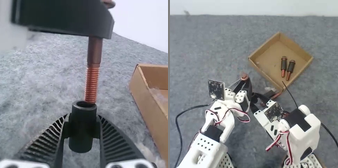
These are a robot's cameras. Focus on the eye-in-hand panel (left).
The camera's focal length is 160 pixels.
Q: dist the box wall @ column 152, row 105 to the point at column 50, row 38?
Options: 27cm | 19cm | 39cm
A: 27cm
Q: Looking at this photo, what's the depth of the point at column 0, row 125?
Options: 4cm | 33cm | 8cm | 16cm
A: 16cm
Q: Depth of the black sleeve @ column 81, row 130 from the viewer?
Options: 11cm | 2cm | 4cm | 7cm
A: 11cm
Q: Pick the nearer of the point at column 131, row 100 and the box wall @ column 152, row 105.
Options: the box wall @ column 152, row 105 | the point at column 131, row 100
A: the box wall @ column 152, row 105
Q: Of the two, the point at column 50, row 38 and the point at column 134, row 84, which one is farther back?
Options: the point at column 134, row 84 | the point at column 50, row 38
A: the point at column 50, row 38
